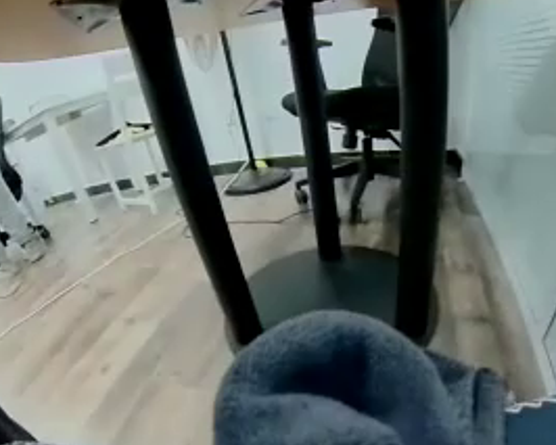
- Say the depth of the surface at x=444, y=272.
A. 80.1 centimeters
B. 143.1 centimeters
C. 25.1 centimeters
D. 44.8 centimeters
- A
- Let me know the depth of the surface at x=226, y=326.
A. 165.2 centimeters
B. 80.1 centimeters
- B
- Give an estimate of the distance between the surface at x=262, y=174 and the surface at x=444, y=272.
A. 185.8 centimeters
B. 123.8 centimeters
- B
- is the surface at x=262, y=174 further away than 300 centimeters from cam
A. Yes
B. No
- B
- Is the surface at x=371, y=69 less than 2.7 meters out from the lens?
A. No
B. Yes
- B
